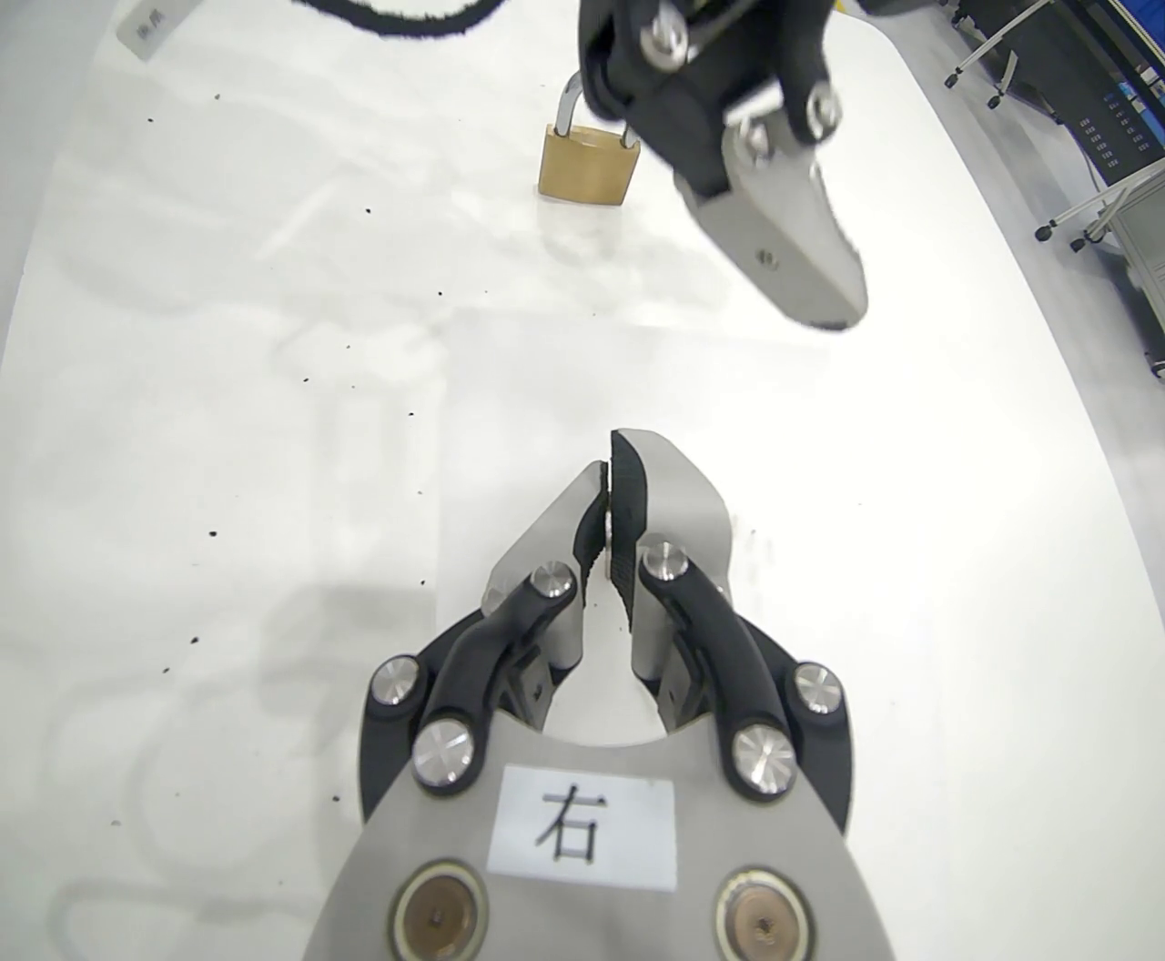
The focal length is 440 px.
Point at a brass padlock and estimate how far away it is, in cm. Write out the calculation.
Pixel: (586, 167)
Opposite edges: (546, 131), (638, 154)
Size in pixels = √((638 − 546)² + (154 − 131)²) = 95 px
Physical size ≈ 4.4 cm
Depth = focal length × physical size / size in pixels = 440 × 4.4 / 95 = 20.4 cm
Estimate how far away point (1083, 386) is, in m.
1.632
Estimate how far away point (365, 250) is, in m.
0.185
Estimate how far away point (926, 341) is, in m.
0.259
